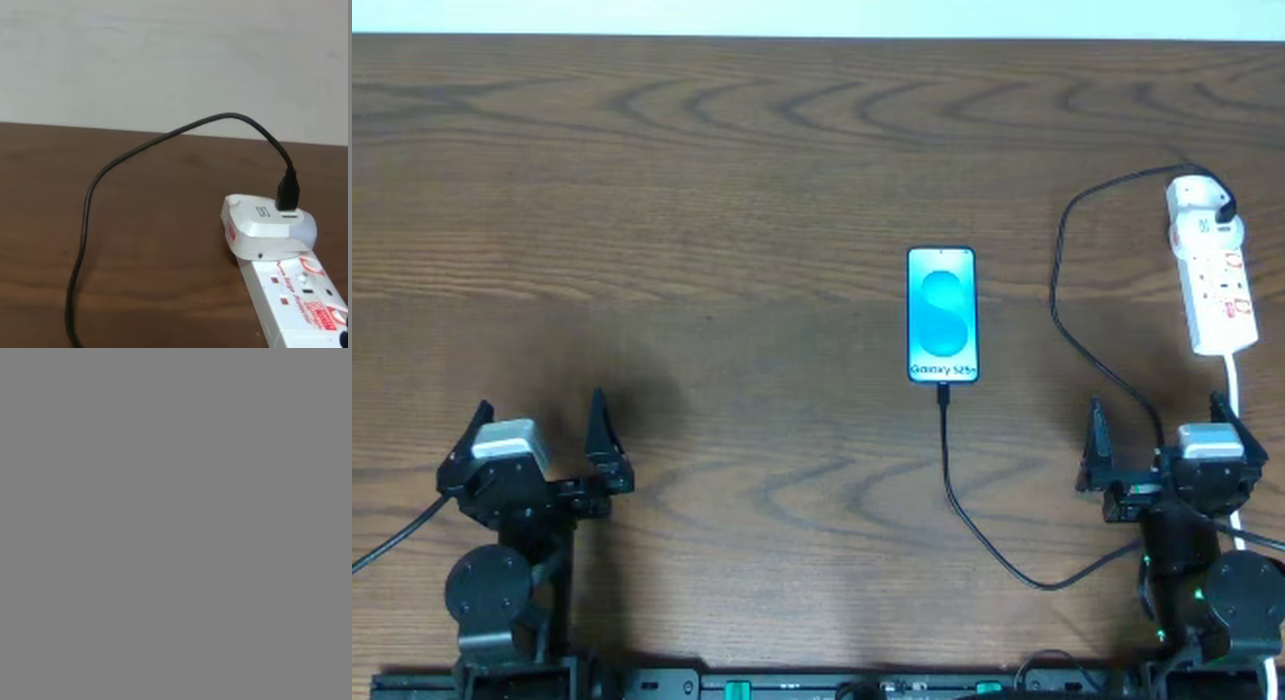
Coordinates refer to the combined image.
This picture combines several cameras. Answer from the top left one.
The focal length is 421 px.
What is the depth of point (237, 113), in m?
0.57
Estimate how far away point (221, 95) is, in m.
0.57
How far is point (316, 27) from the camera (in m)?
0.53
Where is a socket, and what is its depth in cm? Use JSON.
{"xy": [300, 303], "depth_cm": 30.0}
